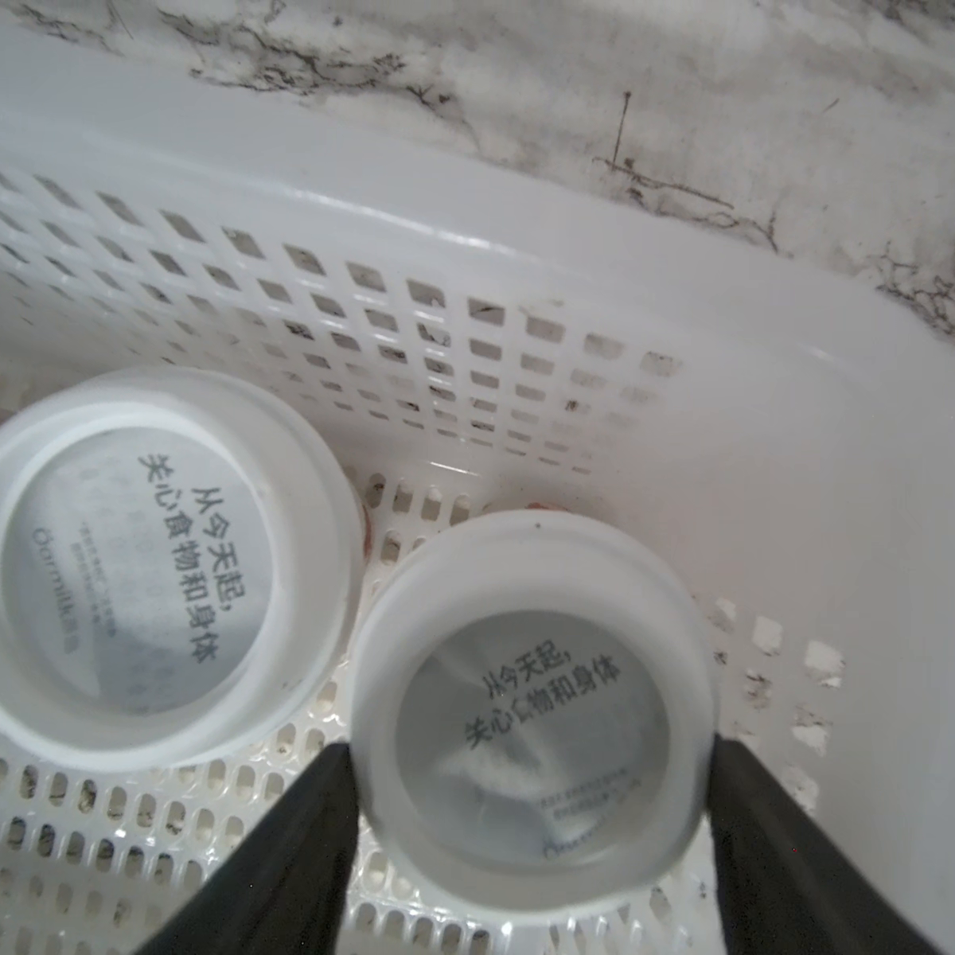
From the viewpoint of someone looking back toward the camera, is the yogurt jar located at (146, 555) on their left or right?
Answer:
right
Which side of the yogurt jar do I put my fingers on to slide it closer to the gripper, left or right, in the camera view?
Answer:
left
